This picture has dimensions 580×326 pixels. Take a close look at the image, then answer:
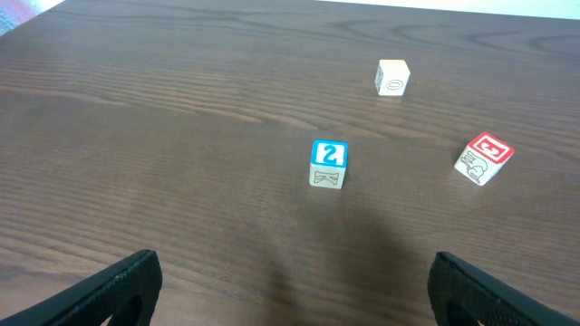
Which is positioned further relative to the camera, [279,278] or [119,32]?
[119,32]

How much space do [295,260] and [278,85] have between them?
0.224 m

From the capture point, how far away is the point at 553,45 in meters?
0.432

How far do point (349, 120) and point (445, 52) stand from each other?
8.49 inches

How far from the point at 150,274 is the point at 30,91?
404mm

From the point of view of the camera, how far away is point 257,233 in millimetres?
236

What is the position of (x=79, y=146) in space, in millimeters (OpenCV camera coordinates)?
(-218, -18, 298)

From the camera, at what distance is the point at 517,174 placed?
27.5cm

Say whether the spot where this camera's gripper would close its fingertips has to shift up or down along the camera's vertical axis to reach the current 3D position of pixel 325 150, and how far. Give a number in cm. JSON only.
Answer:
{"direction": "up", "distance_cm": 4.5}

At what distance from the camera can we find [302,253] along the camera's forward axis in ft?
0.739

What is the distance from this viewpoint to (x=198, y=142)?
0.302 m

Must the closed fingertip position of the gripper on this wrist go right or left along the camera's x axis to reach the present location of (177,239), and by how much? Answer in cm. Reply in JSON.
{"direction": "left", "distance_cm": 9.0}

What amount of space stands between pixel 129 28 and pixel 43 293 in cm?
41.7

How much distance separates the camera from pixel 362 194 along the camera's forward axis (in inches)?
10.24

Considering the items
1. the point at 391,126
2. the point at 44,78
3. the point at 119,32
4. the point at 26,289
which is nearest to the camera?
the point at 26,289

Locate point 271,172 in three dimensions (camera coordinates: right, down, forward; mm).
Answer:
(-20, 8, 276)

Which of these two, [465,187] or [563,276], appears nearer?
[563,276]

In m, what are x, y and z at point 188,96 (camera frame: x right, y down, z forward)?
(-0.125, -0.081, 0.353)

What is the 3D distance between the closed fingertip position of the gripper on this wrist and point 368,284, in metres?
0.138

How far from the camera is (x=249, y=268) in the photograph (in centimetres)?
21.7

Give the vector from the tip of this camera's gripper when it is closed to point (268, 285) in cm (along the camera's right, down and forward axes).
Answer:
(-1.6, 5.3, 11.4)

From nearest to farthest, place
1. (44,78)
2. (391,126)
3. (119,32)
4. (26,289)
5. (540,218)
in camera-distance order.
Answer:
(26,289) → (540,218) → (391,126) → (44,78) → (119,32)

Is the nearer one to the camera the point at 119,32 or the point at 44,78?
the point at 44,78

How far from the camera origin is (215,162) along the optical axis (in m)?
0.285

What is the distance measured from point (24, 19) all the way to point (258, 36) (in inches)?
17.20

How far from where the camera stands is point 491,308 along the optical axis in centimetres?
6.7

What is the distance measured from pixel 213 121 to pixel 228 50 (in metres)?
0.155
